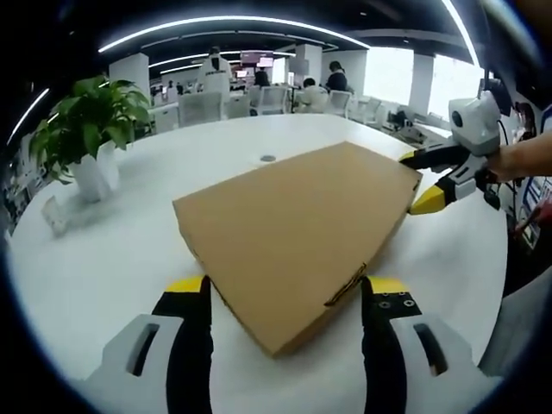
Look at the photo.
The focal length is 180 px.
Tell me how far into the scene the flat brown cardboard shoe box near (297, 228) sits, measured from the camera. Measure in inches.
5.2

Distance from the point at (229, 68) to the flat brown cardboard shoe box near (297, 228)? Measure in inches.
112.6

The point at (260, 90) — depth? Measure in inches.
89.9

